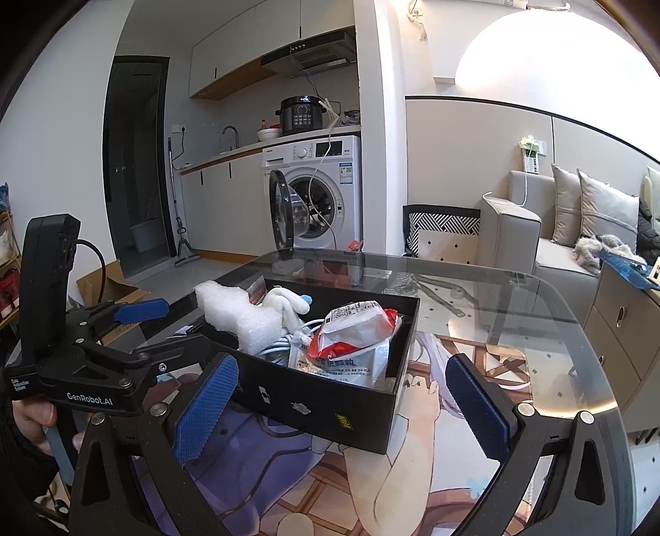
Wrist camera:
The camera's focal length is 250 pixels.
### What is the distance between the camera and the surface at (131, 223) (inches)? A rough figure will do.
88

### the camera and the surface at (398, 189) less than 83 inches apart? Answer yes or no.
yes

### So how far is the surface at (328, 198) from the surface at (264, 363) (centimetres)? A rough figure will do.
124

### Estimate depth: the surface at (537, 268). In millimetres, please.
777

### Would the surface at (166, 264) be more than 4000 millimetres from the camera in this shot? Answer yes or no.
no

